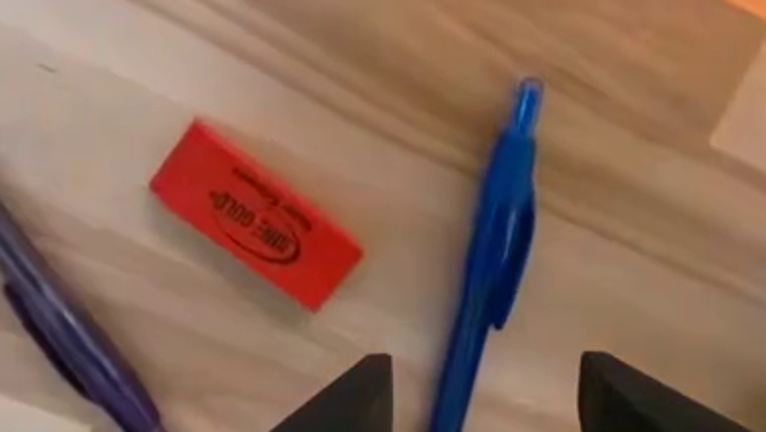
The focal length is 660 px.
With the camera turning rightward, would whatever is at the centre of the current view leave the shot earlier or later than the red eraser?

later

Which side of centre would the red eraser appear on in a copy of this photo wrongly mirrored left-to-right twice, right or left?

left

